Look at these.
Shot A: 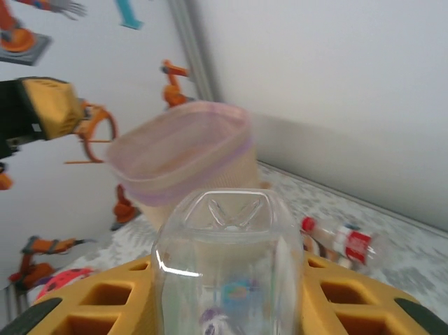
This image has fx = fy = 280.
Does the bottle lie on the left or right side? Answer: right
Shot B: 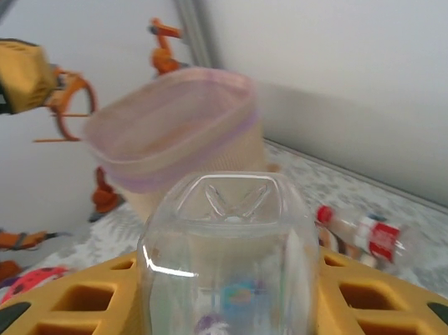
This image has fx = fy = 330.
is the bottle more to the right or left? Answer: right
